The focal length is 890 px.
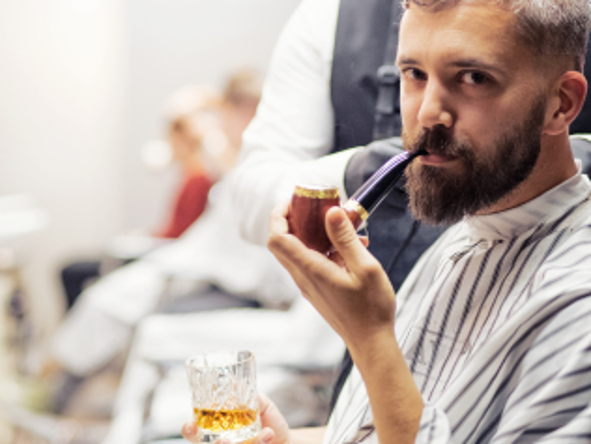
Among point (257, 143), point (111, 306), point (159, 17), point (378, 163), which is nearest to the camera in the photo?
point (378, 163)

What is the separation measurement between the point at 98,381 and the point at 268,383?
2.76m

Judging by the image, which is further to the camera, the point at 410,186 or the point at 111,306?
the point at 111,306

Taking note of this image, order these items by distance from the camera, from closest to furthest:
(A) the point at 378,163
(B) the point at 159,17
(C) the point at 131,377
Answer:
(A) the point at 378,163 → (C) the point at 131,377 → (B) the point at 159,17

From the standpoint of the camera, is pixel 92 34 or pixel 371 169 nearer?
pixel 371 169

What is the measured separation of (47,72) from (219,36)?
1.12 m

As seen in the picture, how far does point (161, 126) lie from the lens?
5.57 m

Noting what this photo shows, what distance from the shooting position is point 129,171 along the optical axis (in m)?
5.60

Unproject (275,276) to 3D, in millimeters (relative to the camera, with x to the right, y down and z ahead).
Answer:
(-75, 205, 3363)

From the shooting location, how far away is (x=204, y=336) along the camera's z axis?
9.22ft

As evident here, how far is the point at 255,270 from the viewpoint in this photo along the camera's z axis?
3.45 metres

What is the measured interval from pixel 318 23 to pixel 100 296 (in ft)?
8.81

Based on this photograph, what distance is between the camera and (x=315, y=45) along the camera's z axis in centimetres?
151

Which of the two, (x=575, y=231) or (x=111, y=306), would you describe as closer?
(x=575, y=231)

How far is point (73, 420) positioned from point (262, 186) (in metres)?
3.13

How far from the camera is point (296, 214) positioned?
3.04ft

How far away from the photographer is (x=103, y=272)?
4829mm

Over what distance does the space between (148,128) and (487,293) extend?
475cm

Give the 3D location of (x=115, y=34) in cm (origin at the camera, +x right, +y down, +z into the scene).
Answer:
(-115, -120, 563)

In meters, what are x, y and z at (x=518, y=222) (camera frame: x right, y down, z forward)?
(0.25, 0.00, 1.01)

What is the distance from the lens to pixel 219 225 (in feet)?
12.5

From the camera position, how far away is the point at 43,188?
18.5ft

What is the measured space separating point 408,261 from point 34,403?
3067mm
